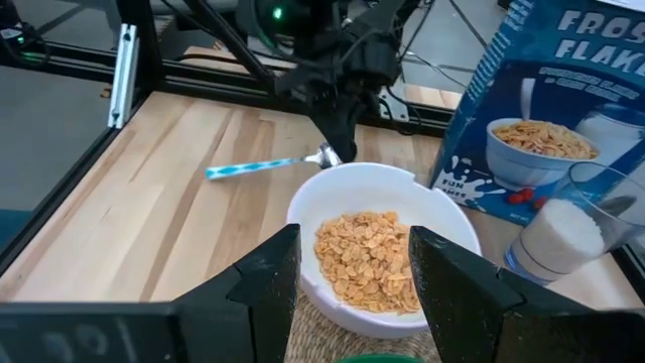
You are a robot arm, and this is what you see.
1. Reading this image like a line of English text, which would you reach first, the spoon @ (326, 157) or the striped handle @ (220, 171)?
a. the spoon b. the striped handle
b
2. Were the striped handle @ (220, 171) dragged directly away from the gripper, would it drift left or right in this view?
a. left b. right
a
